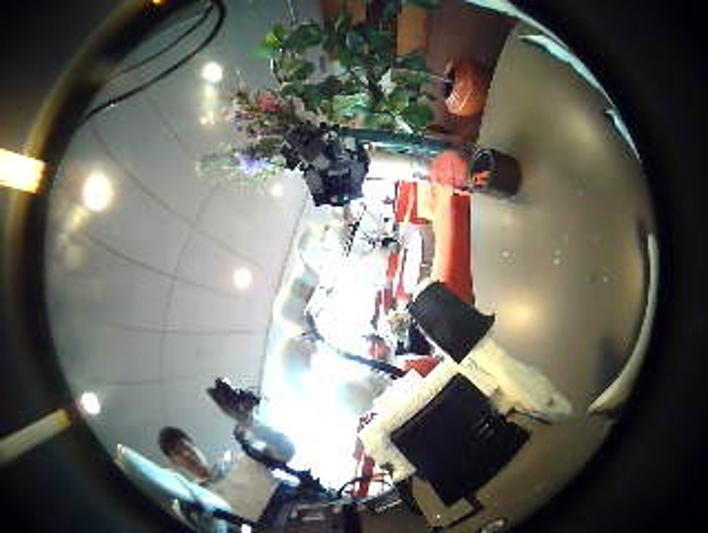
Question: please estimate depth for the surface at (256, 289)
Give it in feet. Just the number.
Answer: 7.7

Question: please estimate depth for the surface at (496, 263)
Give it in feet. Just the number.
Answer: 1.2

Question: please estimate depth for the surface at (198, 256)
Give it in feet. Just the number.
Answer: 4.4

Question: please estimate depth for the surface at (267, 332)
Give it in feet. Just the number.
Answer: 8.6

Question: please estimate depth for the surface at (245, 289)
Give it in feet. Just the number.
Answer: 6.9

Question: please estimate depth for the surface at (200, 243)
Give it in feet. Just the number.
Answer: 4.4

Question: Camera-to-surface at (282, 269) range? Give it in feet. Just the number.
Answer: 9.9

